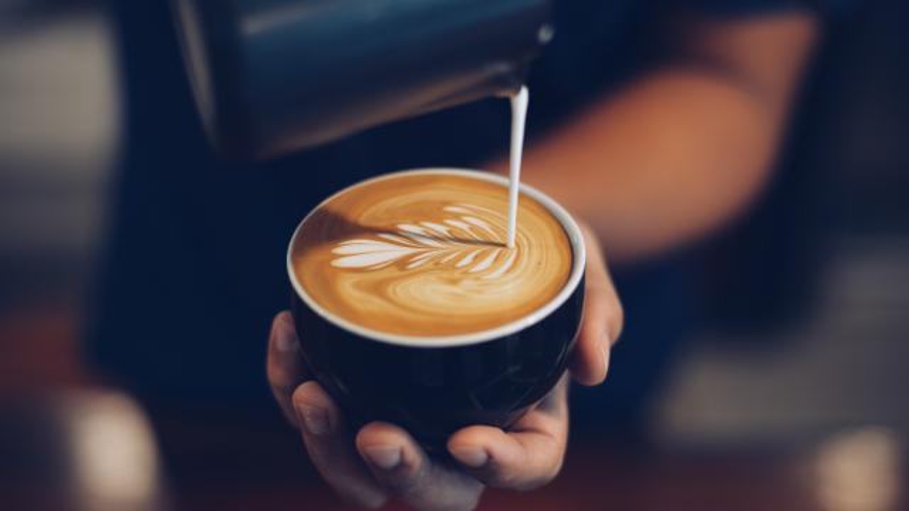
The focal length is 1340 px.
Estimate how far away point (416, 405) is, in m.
0.46
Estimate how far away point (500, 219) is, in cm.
51.8
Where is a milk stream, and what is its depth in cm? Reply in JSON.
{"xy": [516, 156], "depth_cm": 49.6}
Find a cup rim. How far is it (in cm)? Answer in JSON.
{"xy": [472, 335], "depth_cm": 44.4}
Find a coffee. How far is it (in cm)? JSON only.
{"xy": [429, 254], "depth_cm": 49.7}
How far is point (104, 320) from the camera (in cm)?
72.3
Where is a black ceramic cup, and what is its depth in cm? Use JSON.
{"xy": [443, 362], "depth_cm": 44.4}
